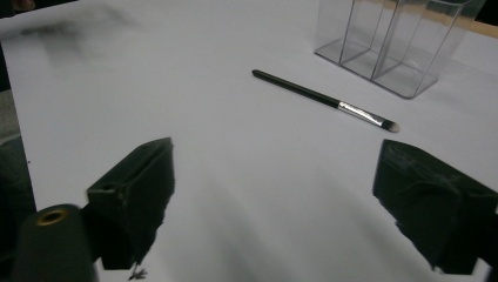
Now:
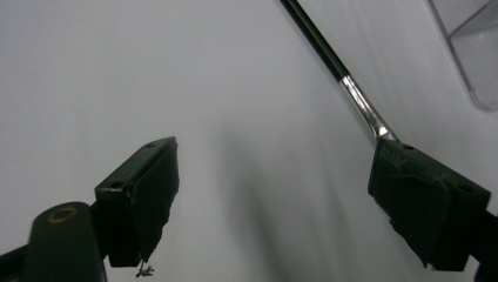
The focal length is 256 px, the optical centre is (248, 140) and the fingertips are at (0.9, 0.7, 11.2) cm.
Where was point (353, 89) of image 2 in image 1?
[350, 107]
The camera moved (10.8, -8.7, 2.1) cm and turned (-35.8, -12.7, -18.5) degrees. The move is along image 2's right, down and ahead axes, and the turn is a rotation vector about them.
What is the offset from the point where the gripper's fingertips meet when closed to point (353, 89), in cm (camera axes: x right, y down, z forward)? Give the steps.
Match in image 1: (350, 107)
Lens distortion: small
Without the rotation = (350, 107) rotated by (35.8, 12.7, 18.5) degrees = (514, -47)
Disparity in x = 514 - 353 = 161 px
Pixels from centre = 514 - 248 = 266 px
Depth = (focal length × move right - pixels from centre × move ahead) / disparity = (256 × 10.8 - 266 × 2.1) / 161 = (2764.8 - 558.6) / 161 = 2206.2 / 161 = 13.7 cm
Right of the camera = (x - centre x) × depth / focal length = (353 - 248) × 13.7 / 256 = 5.6 cm
Down from the camera = (y - centre y) × depth / focal length = (89 - 140) × 13.7 / 256 = -2.7 cm
From the fingertips = (right, down, depth) - fingertips = (5.6, -2.7, 13.7) - (0.9, 0.7, 11.2) = (4.7, -3.4, 2.5) cm
Would the fingertips close on that exact spot? no
